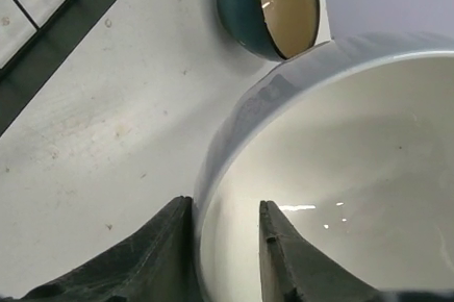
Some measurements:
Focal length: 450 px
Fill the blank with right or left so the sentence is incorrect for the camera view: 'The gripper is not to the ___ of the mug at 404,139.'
Left
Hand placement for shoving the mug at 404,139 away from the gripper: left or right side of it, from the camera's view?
Left
